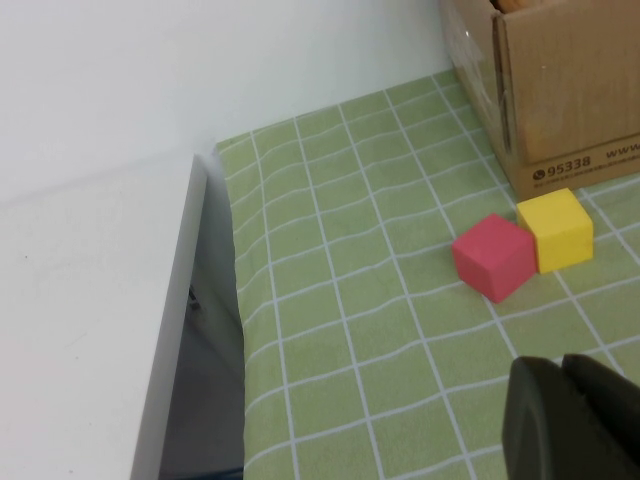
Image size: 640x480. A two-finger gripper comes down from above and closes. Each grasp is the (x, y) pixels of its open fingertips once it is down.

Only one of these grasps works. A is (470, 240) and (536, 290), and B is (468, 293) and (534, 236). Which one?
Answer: A

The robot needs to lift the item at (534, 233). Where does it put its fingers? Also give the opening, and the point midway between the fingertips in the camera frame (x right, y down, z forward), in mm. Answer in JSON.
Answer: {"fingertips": [[443, 249], [499, 323]], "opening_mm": 84, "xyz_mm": [110, 26, 437]}

